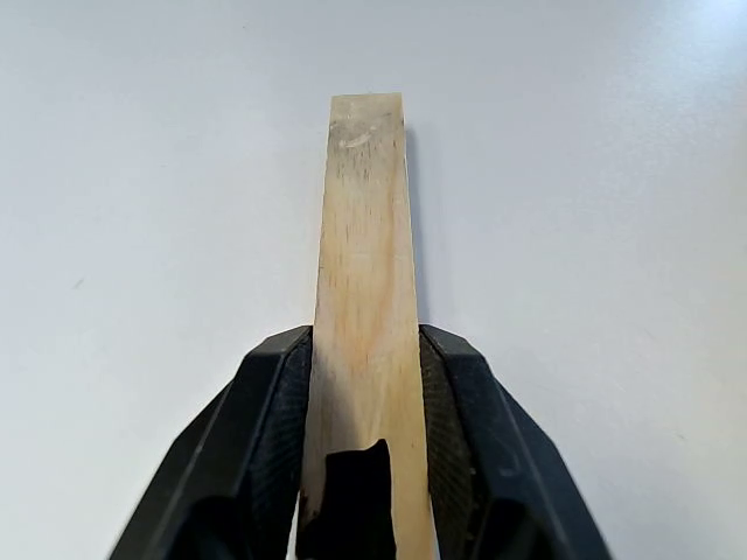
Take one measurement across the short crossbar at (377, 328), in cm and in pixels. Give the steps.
Real span ~ 2.8 cm
Endpoints: (314, 333), (418, 325)
Span in pixels = sqrt((418 - 314)**2 + (333 - 325)**2) = 104 px
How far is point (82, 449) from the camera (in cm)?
10.2
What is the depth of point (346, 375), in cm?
8.9
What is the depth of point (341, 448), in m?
0.079
